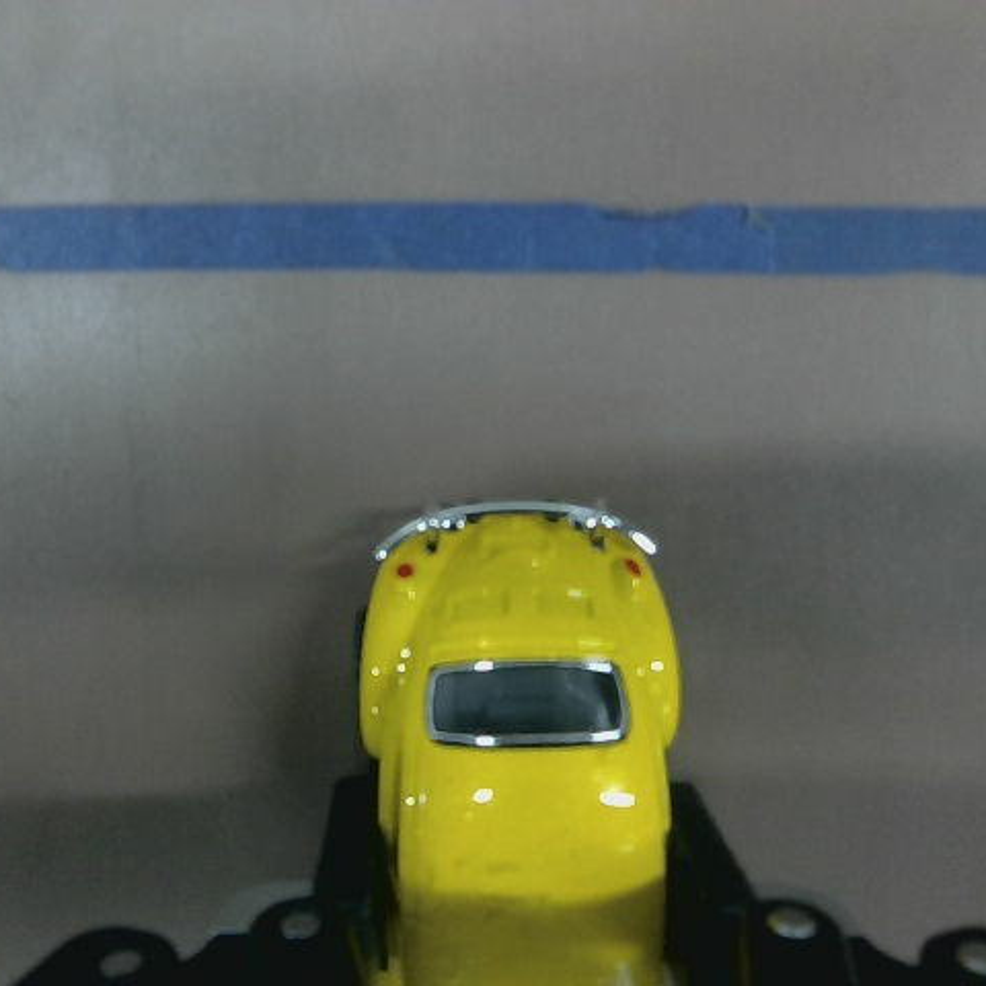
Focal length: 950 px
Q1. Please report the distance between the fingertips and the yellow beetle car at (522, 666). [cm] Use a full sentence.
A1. From the fingertips, the distance to the yellow beetle car comes to 4.7 centimeters.

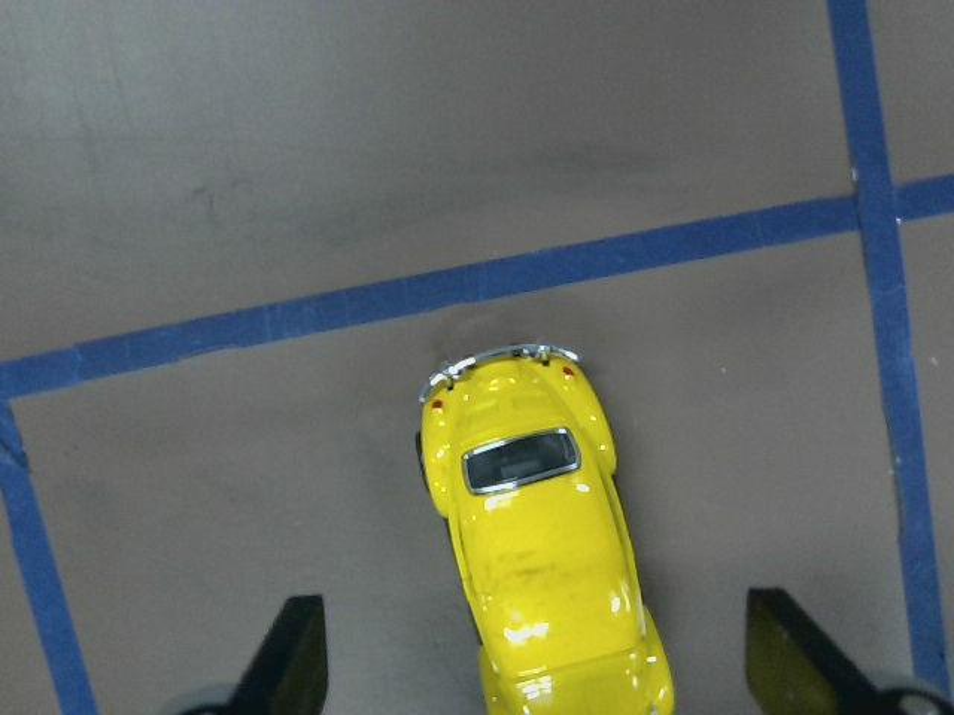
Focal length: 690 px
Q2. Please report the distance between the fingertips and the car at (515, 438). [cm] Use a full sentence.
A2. From the fingertips, the distance to the car comes to 4.0 centimeters.

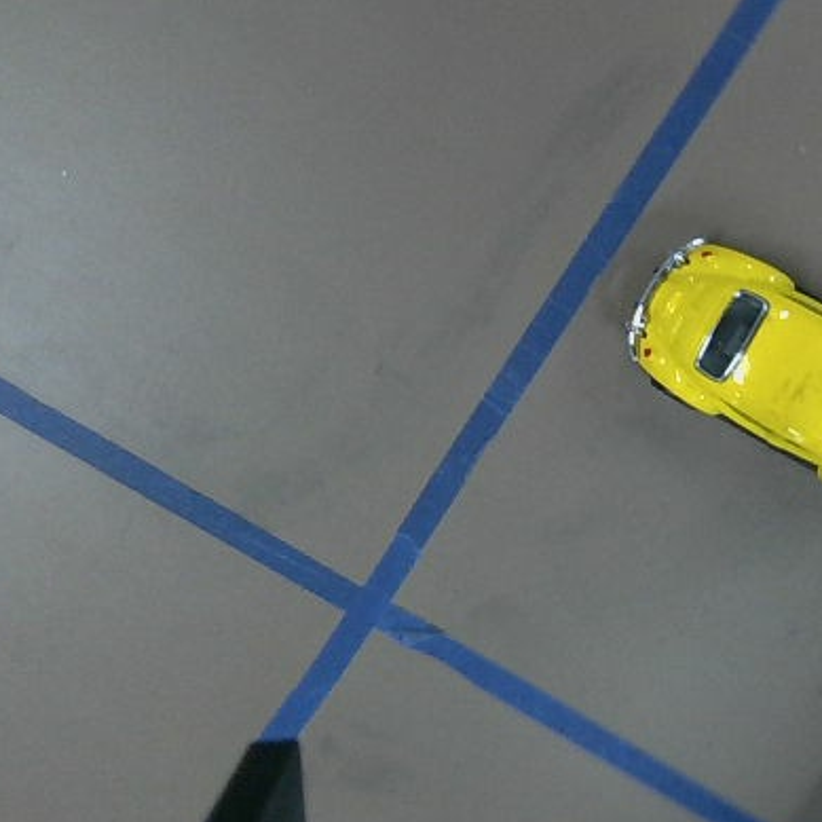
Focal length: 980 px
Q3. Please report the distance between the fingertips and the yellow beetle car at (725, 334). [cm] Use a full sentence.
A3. From the fingertips, the distance to the yellow beetle car comes to 15.2 centimeters.

